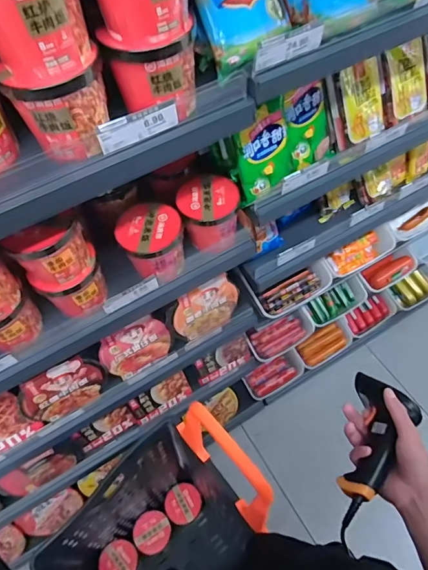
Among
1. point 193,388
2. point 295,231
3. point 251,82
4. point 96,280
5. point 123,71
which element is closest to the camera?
point 123,71

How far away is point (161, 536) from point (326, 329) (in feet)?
2.936

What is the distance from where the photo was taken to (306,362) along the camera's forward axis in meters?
1.581

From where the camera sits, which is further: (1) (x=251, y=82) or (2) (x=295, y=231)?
(2) (x=295, y=231)

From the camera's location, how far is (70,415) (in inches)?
38.39

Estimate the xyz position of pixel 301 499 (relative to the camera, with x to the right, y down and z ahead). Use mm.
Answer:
(321, 783, 1561)

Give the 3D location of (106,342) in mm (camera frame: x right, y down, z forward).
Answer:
(-228, 123, 919)

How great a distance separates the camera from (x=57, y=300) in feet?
2.365

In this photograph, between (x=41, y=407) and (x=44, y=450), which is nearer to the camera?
(x=41, y=407)

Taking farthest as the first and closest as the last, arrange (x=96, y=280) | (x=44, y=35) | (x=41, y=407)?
(x=41, y=407)
(x=96, y=280)
(x=44, y=35)

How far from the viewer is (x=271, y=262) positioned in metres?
0.947

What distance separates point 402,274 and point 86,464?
118.0 centimetres

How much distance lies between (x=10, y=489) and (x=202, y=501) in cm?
58.0

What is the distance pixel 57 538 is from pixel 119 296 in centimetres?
76.6

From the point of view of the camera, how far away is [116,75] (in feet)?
1.653

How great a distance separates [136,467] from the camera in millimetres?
1173

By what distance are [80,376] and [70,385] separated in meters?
0.027

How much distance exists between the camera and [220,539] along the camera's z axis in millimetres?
1440

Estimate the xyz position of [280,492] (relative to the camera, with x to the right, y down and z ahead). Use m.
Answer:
(0.246, 0.765, 1.581)

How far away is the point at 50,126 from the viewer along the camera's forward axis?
473 mm

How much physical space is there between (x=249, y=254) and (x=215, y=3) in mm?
442

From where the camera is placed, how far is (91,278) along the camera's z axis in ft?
2.333

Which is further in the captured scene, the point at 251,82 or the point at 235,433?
the point at 235,433
